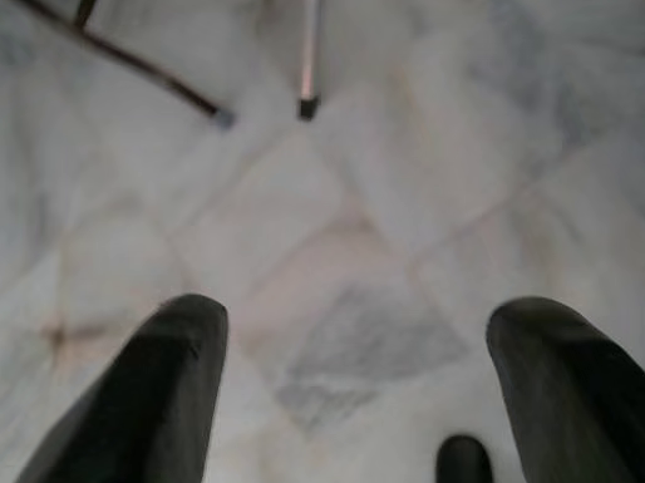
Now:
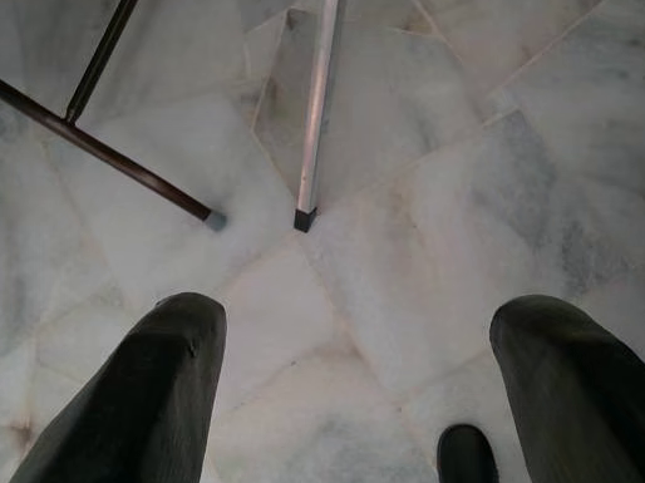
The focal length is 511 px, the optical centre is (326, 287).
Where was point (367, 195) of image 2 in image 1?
[365, 80]
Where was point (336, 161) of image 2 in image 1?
[334, 53]
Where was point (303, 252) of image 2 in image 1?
[309, 140]
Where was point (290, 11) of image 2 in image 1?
out of view
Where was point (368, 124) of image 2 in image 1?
[361, 17]
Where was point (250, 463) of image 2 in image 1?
[274, 338]
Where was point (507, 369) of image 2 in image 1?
on the gripper
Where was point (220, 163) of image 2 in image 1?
[223, 67]
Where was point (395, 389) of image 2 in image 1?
[408, 254]
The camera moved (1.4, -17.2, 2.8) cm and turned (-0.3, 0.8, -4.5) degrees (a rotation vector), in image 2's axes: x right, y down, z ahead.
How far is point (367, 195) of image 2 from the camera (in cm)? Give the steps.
In image 1: (365, 80)
Lens distortion: small
With the camera's turn undone = (365, 80) rotated by (0.3, -0.8, 4.5) degrees = (374, 81)
Parallax in y = 81 - 195 = -114 px
Pixels from centre = 81 - 287 = -206 px
Depth = (focal length · move down - pixels from centre · move ahead) / parallax = (511 · (-17.2) - (-206) · 2.8) / (-114) = (-8789.2 - (-576.8)) / (-114) = -8212.4 / (-114) = 72.0 cm
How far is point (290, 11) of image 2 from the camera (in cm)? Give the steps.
In image 1: out of view, so can't triangulate
Depth ≈ 78.7 cm
